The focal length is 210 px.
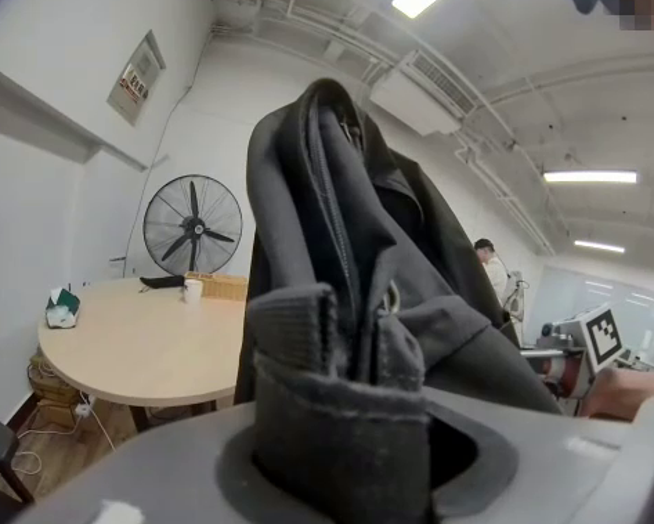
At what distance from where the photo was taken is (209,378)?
1.361ft

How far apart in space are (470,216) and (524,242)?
2471 millimetres

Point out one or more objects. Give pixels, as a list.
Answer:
- backpack (353, 210)
- table (138, 344)

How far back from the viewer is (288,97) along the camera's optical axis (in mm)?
1974

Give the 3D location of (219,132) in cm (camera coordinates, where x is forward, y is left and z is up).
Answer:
(179.7, 105.7, 126.0)

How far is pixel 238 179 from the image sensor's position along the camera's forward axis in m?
1.922

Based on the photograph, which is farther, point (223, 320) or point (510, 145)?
point (510, 145)

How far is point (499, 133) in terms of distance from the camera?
2.116 meters

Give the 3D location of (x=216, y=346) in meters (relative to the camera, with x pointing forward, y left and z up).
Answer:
(0.560, 0.334, -0.241)

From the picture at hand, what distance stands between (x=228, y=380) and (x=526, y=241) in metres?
6.078

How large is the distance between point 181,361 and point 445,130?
10.087 ft

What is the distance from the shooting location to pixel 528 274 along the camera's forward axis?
3.945 m

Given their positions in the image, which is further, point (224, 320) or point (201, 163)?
point (201, 163)

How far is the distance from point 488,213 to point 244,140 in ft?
12.917

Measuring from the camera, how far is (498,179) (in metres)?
2.527

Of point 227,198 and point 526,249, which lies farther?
point 526,249

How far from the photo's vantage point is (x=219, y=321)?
0.735 metres

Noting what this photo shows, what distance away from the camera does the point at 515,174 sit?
2.595 meters
